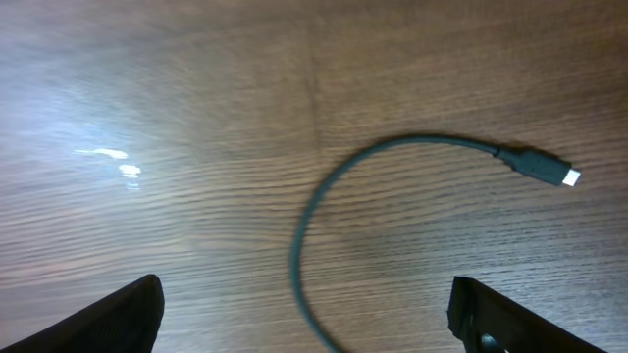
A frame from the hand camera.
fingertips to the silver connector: 6 in
